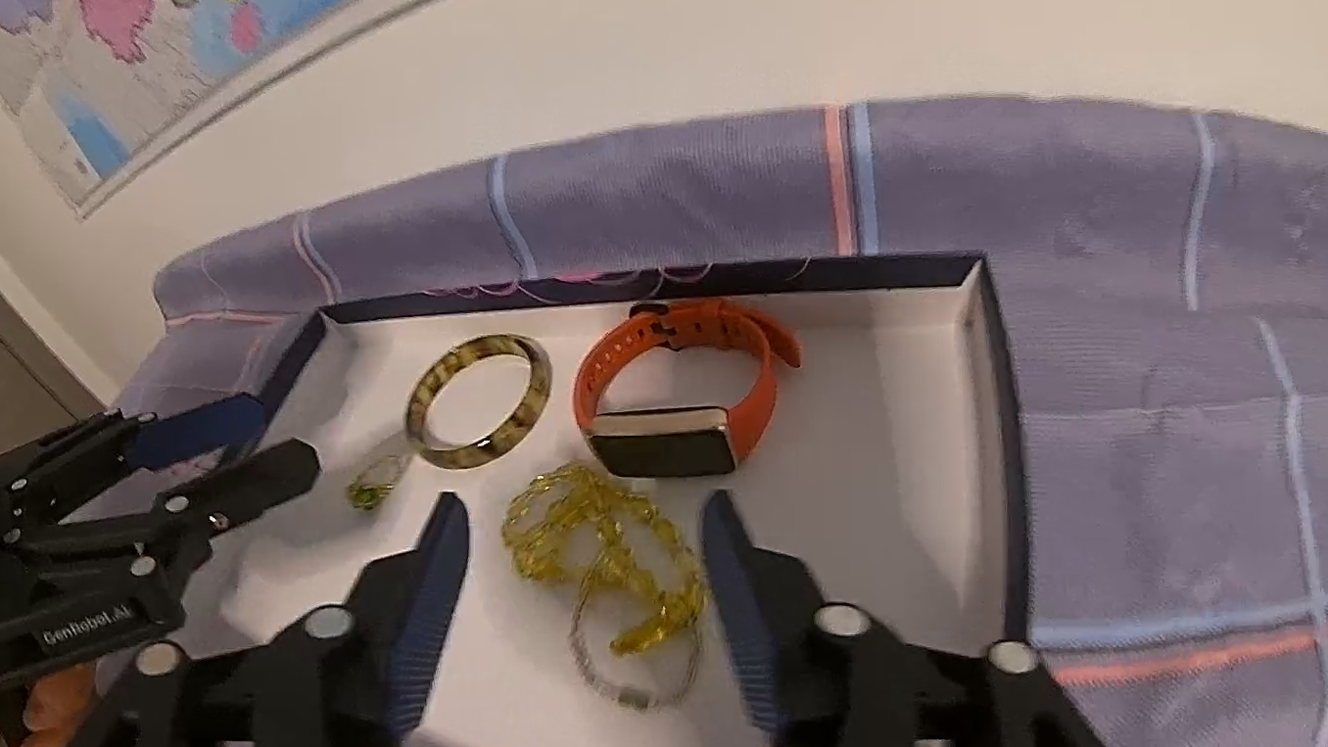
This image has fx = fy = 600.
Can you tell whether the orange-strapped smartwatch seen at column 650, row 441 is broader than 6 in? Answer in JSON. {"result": false}
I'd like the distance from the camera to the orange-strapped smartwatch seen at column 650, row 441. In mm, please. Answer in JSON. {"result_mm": 171}
